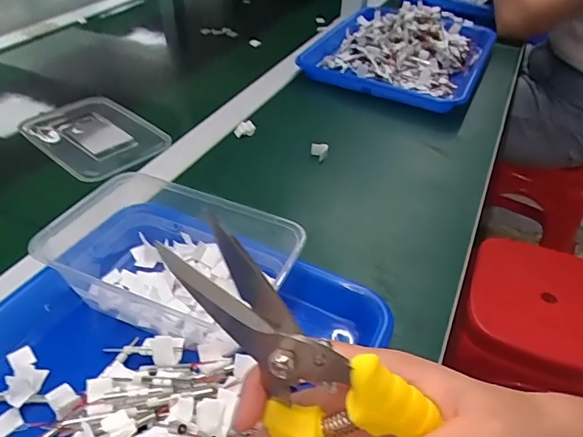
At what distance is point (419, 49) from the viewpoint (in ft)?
2.38

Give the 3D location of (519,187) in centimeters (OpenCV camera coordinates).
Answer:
(57.2, -7.7, 115.1)

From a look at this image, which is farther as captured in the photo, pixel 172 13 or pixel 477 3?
pixel 172 13

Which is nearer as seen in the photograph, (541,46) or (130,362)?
(130,362)

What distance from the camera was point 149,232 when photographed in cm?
39.2

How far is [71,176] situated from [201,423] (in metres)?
0.33

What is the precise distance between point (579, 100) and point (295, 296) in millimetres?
910

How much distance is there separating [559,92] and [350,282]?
33.58 inches

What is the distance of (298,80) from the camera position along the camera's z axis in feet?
2.14

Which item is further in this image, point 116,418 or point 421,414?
point 116,418

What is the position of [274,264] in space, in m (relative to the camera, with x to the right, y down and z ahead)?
(-0.014, 0.037, 0.362)

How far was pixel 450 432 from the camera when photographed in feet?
0.54

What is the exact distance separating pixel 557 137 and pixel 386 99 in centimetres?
64.8

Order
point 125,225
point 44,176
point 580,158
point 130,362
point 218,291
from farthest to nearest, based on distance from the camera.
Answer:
point 580,158 > point 44,176 > point 125,225 > point 130,362 > point 218,291

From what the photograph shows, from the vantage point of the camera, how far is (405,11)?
2.477ft

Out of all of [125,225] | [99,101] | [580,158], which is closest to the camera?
[125,225]

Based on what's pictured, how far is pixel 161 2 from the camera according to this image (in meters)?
1.06

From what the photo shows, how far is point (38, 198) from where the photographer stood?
45.5cm

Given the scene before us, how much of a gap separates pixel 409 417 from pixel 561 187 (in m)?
1.11

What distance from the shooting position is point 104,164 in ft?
1.63

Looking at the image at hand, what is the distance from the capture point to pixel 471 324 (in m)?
0.71

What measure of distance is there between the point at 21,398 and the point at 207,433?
0.12m

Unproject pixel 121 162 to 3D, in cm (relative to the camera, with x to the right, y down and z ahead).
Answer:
(-18.7, -6.1, 50.3)
